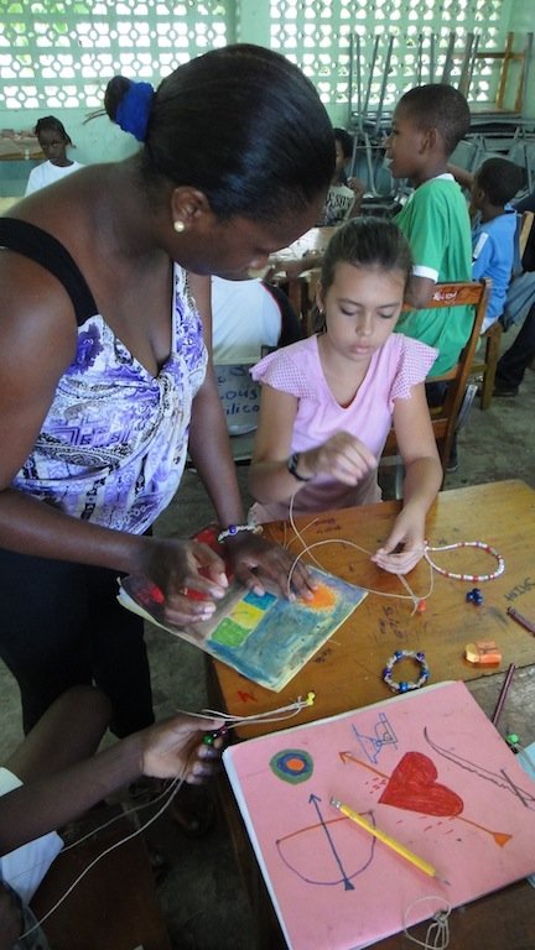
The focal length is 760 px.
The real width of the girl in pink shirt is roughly 29 cm.
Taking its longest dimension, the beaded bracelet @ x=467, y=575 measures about 11 cm.
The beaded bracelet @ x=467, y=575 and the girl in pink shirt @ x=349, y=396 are 47 cm apart.
